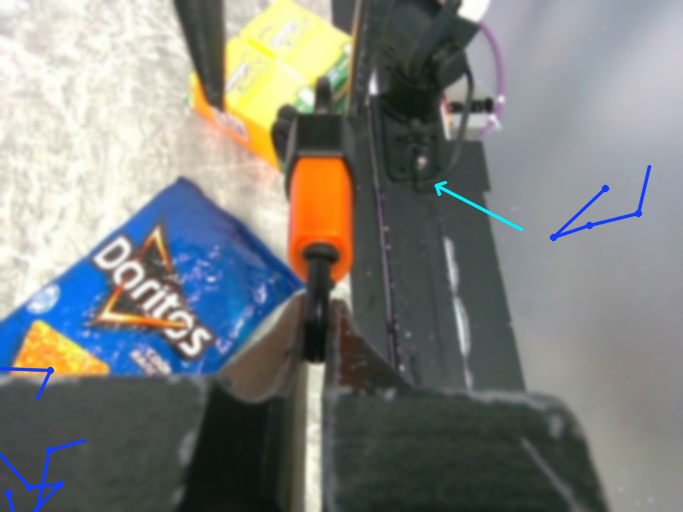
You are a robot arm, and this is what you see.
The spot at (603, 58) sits fifty-four centimetres from the camera.
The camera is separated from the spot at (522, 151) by forty-eight centimetres.
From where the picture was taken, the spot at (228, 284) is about thirty-seven centimetres away.
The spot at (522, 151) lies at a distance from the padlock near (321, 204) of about forty-four centimetres.
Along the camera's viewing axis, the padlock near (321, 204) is twelve centimetres out.
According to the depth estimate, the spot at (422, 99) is forty-four centimetres from the camera.
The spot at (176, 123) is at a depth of forty-seven centimetres.
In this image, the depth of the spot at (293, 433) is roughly seven centimetres.
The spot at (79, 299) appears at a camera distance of thirty-six centimetres.
